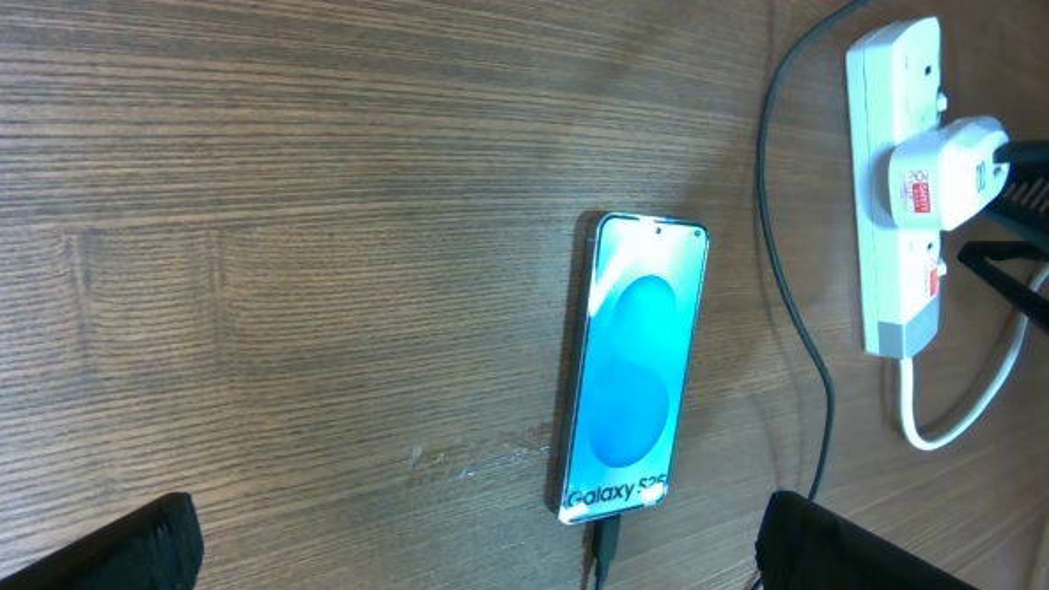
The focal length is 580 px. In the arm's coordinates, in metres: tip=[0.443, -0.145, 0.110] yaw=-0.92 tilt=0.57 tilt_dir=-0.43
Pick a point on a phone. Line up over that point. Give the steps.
Phone: at (642, 291)
Spot straight below the gripper: (308, 353)
Offset right in the picture ≈ 0.150 m
Offset up in the picture ≈ 0.013 m
Picture right, in the arm's axes = (cos(yaw), sin(yaw)) = (cos(-0.92), sin(-0.92)) = (0.606, -0.796)
Picture up, in the arm's axes = (-sin(yaw), cos(yaw)) = (0.796, 0.606)
Move = offset right × picture right + offset up × picture up = 0.150 × (0.606, -0.796) + 0.013 × (0.796, 0.606) = (0.101, -0.112) m
Target = tip + move = (0.443, -0.145) + (0.101, -0.112) = (0.544, -0.257) m
Distance to move = √(0.101² + (-0.112)²) = 0.151 m
Lined up to begin with (within 0.02 m)? 0.151 ≥ 0.02, so no
